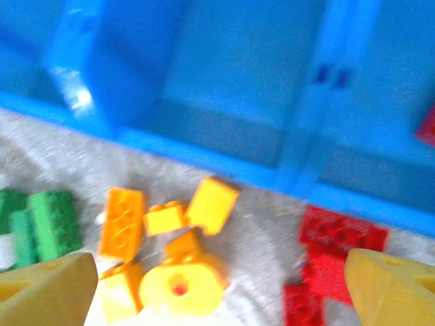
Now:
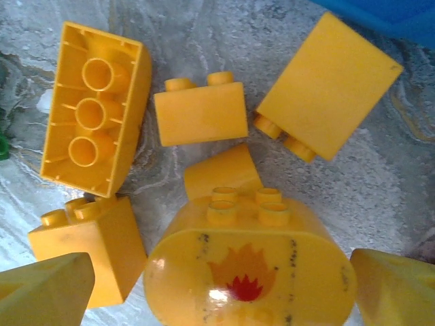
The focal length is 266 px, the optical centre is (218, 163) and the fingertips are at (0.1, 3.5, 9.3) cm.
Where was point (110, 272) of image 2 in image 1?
[130, 297]
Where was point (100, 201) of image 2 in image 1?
[126, 264]
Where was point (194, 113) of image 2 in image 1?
[161, 220]
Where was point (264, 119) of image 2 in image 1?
[191, 218]
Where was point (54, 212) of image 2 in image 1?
[105, 271]
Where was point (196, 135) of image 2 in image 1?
[163, 229]
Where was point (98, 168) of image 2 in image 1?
[124, 248]
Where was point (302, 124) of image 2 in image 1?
[204, 219]
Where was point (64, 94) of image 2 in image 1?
[109, 216]
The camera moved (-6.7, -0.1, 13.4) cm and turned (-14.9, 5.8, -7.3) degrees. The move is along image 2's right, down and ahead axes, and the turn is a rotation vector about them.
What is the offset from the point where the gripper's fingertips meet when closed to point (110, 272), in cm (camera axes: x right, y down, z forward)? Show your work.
In image 1: (130, 297)
Lens distortion: small
With the camera's turn undone = (130, 297) rotated by (14.9, -5.8, 7.3) degrees = (96, 209)
Disparity in y = 209 − 272 = -63 px
Pixels from centre = 209 − 163 = 46 px
Depth = (focal length × move down − pixels from centre × move ahead) ÷ disparity = (266 × (-0.1) − 46 × 13.4) ÷ (-63) = (-26.6 − 616.4) ÷ (-63) = -643 ÷ (-63) = 10.2 cm
Right of the camera = (x − centre x) × depth ÷ focal length = (110 − 218) × 10.2 ÷ 266 = -4.1 cm
Down from the camera = (y − centre y) × depth ÷ focal length = (272 − 163) × 10.2 ÷ 266 = 4.2 cm
From the fingertips = (right, down, depth) − fingertips = (-4.1, 4.2, 10.2) − (0.1, 3.5, 9.3) = (-4.2, 0.7, 0.9) cm
Between the fingers? maybe
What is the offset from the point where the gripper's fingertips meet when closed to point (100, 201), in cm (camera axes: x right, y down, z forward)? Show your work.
In image 1: (126, 264)
Lens distortion: small
With the camera's turn undone = (126, 264) rotated by (14.9, -5.8, 7.3) degrees = (93, 179)
Disparity in y = 179 − 201 = -22 px
Pixels from centre = 179 − 163 = 16 px
Depth = (focal length × move down − pixels from centre × move ahead) ÷ disparity = (266 × (-0.1) − 16 × 13.4) ÷ (-22) = (-26.6 − 214.4) ÷ (-22) = -241 ÷ (-22) = 11.0 cm
Right of the camera = (x − centre x) × depth ÷ focal length = (100 − 218) × 11.0 ÷ 266 = -4.9 cm
Down from the camera = (y − centre y) × depth ÷ focal length = (201 − 163) × 11.0 ÷ 266 = 1.6 cm
From the fingertips = (right, down, depth) − fingertips = (-4.9, 1.6, 11.0) − (0.1, 3.5, 9.3) = (-5.0, -1.9, 1.7) cm
Between the fingers? no
